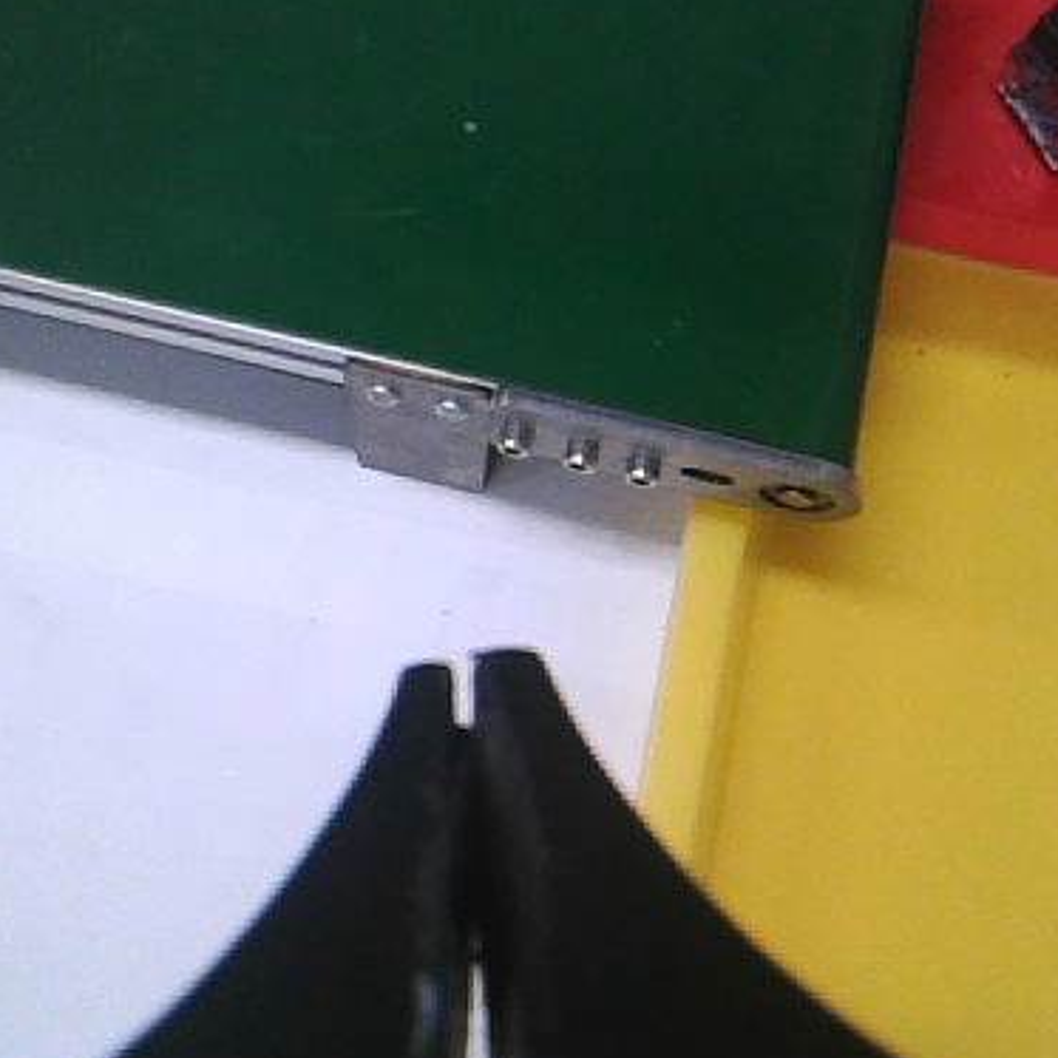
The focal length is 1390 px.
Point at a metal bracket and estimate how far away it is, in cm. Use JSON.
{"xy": [421, 421], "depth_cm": 31.6}
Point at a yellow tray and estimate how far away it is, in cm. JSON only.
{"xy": [1014, 747], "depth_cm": 33.8}
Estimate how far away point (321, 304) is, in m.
0.303
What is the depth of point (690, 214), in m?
0.313
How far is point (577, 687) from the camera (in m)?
0.344
